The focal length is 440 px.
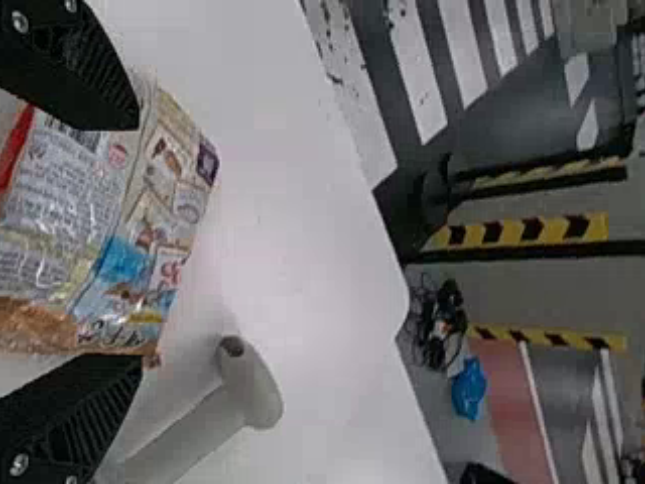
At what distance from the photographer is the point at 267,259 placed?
1.488ft

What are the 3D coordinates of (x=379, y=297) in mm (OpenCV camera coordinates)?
(79, 77, 613)

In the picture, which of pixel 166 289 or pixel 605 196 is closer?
pixel 166 289

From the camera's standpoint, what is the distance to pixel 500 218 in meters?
2.324

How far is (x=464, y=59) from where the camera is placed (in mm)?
2986

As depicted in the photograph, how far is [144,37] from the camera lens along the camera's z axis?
1.180ft

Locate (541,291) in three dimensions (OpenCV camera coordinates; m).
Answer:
(1.102, 0.250, 2.261)

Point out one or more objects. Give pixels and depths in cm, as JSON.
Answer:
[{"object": "snack bag", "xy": [57, 232], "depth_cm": 24.2}, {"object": "pale scanner", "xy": [256, 388], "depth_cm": 33.9}]

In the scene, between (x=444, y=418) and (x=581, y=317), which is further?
(x=444, y=418)

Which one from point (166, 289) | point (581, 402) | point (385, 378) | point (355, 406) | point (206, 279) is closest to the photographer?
point (166, 289)

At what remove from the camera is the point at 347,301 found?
55.4 centimetres

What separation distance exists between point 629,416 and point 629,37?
8.717 metres

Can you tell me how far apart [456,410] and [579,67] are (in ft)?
19.631

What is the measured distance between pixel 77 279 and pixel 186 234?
0.311 ft

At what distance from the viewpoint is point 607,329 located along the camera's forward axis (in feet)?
7.108

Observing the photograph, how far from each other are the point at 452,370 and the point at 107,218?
8.096 ft

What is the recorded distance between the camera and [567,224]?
207.9cm

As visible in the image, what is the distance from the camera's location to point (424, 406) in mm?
2288
